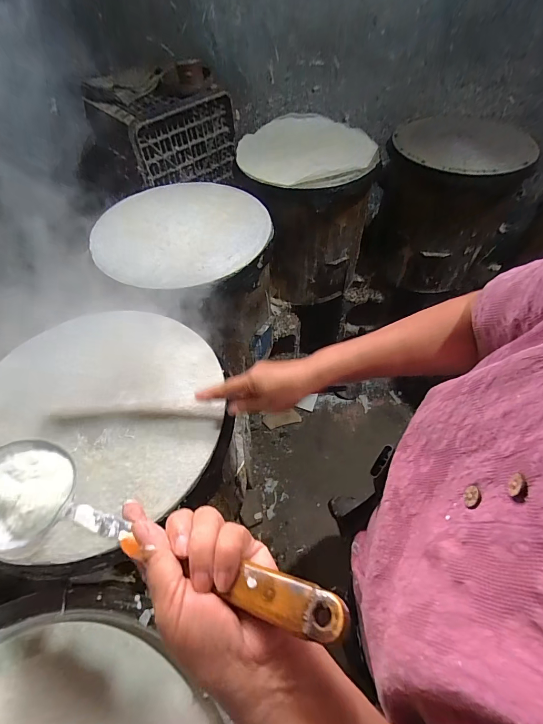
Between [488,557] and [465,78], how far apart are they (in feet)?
4.972

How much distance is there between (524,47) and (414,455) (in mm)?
1502

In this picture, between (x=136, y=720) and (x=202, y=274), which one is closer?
(x=136, y=720)

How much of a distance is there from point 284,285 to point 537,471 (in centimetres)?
89.5

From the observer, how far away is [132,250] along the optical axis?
0.655 meters

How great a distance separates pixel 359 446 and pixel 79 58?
1.449 meters

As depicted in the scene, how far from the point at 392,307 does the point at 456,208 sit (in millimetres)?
422

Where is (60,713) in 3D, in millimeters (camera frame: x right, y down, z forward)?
(-250, 418, 404)

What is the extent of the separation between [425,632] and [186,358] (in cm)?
41.6

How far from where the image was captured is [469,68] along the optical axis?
112.2cm

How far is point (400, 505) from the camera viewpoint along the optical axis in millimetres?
295

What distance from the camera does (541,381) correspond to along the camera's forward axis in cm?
21.4

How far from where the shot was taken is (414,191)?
34.58 inches

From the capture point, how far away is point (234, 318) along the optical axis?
74.7 cm

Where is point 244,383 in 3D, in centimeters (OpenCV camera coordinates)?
(-3.3, 2.7, 41.7)

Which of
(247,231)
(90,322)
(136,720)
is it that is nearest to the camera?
(136,720)

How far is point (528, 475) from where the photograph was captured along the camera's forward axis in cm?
19.4

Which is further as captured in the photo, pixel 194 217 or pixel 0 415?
pixel 194 217

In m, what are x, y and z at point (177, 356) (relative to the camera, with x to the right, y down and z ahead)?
(-0.143, -0.008, 0.514)

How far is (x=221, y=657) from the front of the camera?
0.602 ft

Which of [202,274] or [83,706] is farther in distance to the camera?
[202,274]

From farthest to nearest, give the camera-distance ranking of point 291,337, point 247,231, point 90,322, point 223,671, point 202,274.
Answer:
point 291,337 > point 247,231 > point 202,274 > point 90,322 > point 223,671

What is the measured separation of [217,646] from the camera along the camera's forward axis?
0.606 feet
